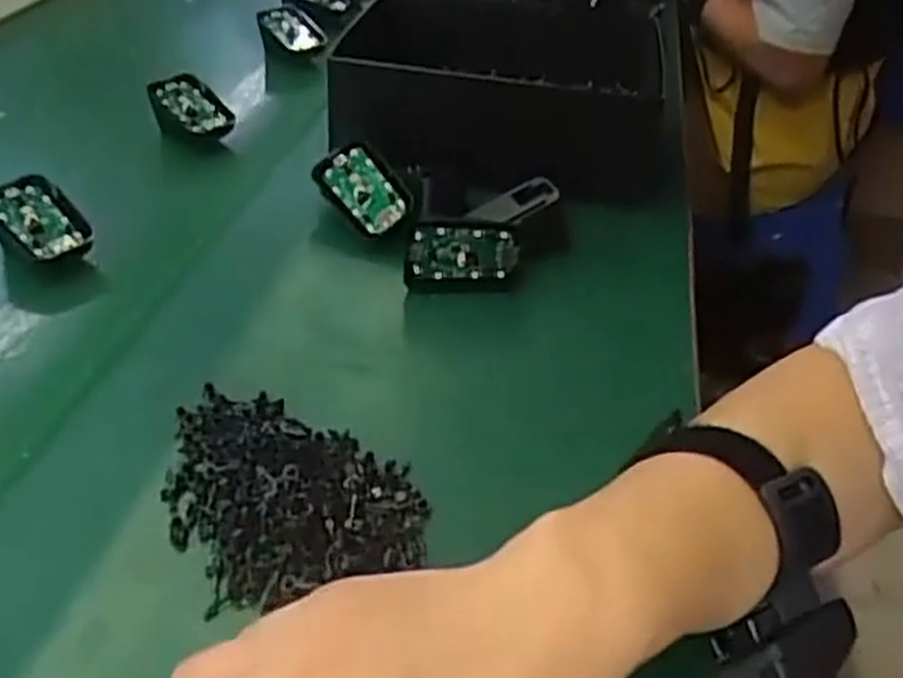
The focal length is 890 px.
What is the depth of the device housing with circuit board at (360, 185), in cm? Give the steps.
Opposite edges: (328, 154), (400, 225)
Real size: about 6.7 cm
Size in the image = sqrt((400 - 328)^2 + (225 - 154)^2) = 101 px
Distance = focal length * real size / size in the image = 890 * 6.7 / 101 = 59.0 cm
